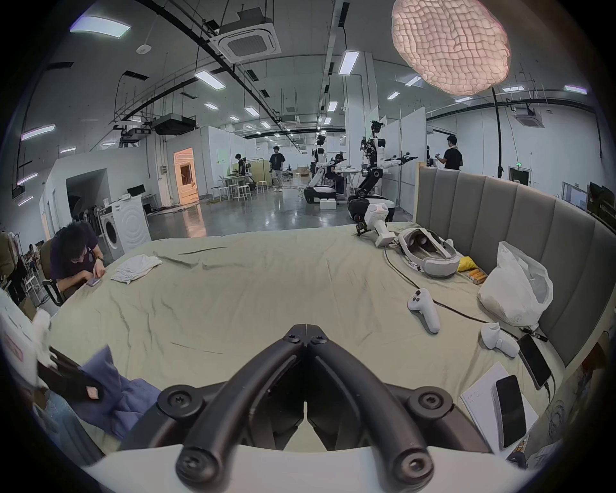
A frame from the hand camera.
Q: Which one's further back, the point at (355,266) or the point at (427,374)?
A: the point at (355,266)
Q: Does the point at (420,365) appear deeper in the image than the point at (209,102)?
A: no
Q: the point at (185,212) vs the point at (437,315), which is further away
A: the point at (185,212)
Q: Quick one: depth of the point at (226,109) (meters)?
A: 5.425 m
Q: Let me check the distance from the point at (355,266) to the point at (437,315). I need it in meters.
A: 0.327 m
